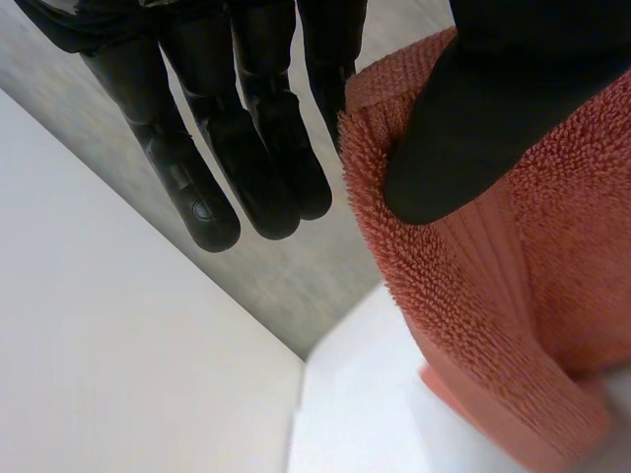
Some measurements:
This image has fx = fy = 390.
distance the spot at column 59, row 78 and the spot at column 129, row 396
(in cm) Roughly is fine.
Estimated: 54 cm.

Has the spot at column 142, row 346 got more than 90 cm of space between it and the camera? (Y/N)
N.

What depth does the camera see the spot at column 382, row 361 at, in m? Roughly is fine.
The depth is 0.47 m.

